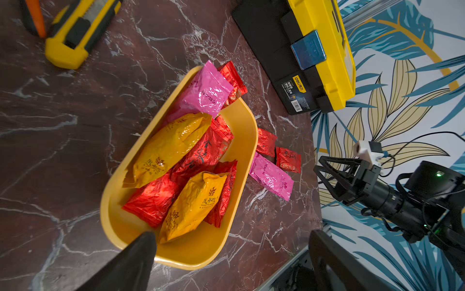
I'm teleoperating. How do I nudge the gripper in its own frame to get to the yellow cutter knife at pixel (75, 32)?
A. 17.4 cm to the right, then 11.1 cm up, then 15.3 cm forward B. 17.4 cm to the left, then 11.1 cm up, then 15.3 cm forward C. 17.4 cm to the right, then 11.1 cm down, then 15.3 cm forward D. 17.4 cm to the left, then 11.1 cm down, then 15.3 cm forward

B. 17.4 cm to the left, then 11.1 cm up, then 15.3 cm forward

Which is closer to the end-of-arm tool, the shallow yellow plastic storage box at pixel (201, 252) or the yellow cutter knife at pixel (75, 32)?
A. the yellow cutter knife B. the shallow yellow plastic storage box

B. the shallow yellow plastic storage box

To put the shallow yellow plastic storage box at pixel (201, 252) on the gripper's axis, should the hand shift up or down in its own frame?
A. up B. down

B. down

